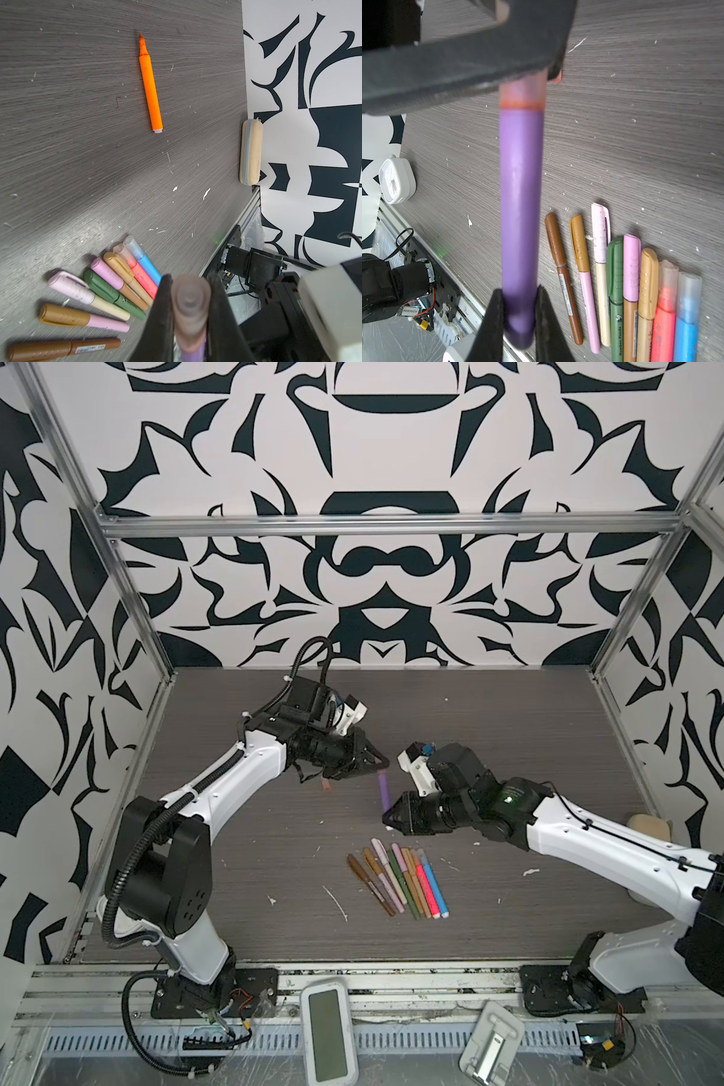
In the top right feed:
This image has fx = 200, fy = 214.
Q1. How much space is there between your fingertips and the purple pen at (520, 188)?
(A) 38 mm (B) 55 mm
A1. (B) 55 mm

